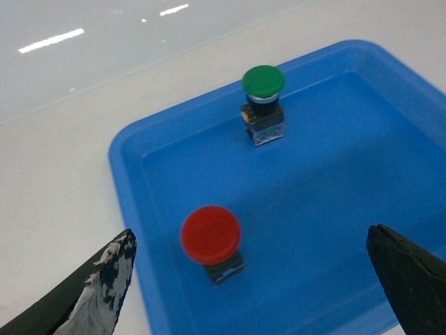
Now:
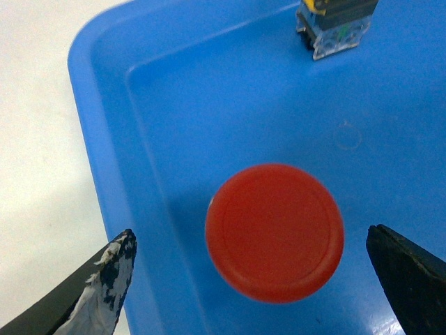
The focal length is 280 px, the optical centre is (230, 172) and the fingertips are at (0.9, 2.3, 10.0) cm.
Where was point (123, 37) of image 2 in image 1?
[140, 137]
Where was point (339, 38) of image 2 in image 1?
[269, 133]
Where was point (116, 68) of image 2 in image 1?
[135, 155]
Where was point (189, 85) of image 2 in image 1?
[179, 163]
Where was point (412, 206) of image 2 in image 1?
[314, 232]
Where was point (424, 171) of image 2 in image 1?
[321, 211]
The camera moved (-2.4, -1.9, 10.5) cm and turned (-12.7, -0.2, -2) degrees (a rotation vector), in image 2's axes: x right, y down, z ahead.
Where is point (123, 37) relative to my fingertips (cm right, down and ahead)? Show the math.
In image 1: (140, 137)
Lens distortion: small
Without the rotation = (140, 137) rotated by (12.7, 0.2, 2) degrees = (139, 68)
Parallax in y = 68 - 37 = 31 px
Pixels from centre = 68 - 172 = -104 px
Depth = (focal length · move down - pixels from centre · move ahead) / parallax = (280 · (-1.9) - (-104) · 10.5) / 31 = (-532 - (-1092)) / 31 = 560 / 31 = 18.1 cm
Right of the camera = (x - centre x) · depth / focal length = (123 - 230) · 18.1 / 280 = -6.9 cm
Down from the camera = (y - centre y) · depth / focal length = (37 - 172) · 18.1 / 280 = -8.7 cm
From the fingertips = (right, down, depth) - fingertips = (-6.9, -8.7, 18.1) - (0.9, 2.3, 10.0) = (-7.8, -11.0, 8.1) cm
Between the fingers? no
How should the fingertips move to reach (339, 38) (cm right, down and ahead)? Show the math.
In image 1: (269, 133)
Lens distortion: small
Without the rotation = (269, 133) rotated by (12.7, 0.2, 2) degrees = (275, 68)
Parallax in x = 275 - 339 = -64 px
Pixels from centre = 275 - 230 = 45 px
Depth = (focal length · move right - pixels from centre · move ahead) / parallax = (280 · (-2.4) - 45 · 10.5) / (-64) = (-672 - 472.5) / (-64) = -1144.5 / (-64) = 17.9 cm
Right of the camera = (x - centre x) · depth / focal length = (339 - 230) · 17.9 / 280 = 7.0 cm
Down from the camera = (y - centre y) · depth / focal length = (38 - 172) · 17.9 / 280 = -8.6 cm
From the fingertips = (right, down, depth) - fingertips = (7.0, -8.6, 17.9) - (0.9, 2.3, 10.0) = (6.1, -10.9, 7.9) cm
Between the fingers? no
